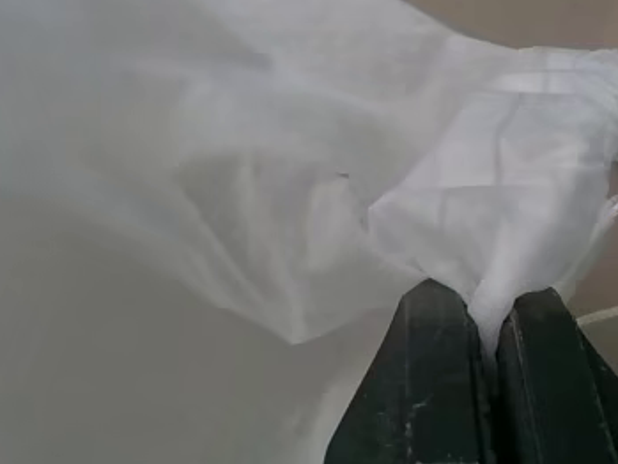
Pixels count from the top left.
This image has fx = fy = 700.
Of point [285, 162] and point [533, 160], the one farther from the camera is point [285, 162].
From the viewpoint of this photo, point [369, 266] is 0.113 metres away.
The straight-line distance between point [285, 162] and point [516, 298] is 0.060 metres.
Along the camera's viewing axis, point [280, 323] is 0.115 metres out.
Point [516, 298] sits 0.080 metres from the camera.
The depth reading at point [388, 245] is 0.102 metres.
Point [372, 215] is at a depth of 0.105 metres.
